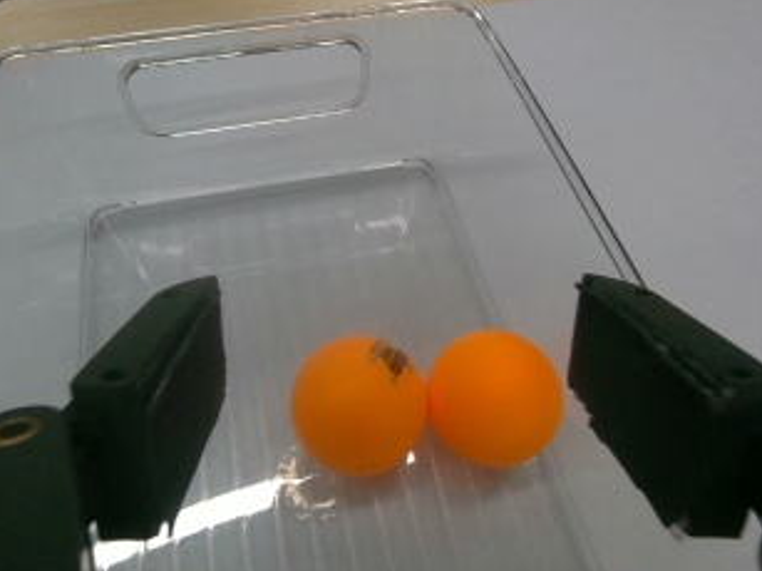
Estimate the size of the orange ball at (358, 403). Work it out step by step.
Physical span ≈ 3.9 cm
Edge pixels: (358, 336), (358, 475)
Apparent span = 475 - 336 = 139 px
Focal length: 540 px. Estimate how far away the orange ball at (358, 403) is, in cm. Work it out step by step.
Distance from the camera = focal length × physical span / apparent span = 540 × 3.9 / 139 = 15.2 cm
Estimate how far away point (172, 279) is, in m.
0.215
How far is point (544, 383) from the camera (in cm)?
15.2
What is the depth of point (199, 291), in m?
0.093
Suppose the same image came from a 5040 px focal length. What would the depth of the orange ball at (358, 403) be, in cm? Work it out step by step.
Distance from the camera = focal length × physical span / apparent span = 5040 × 3.9 / 139 = 141.4 cm
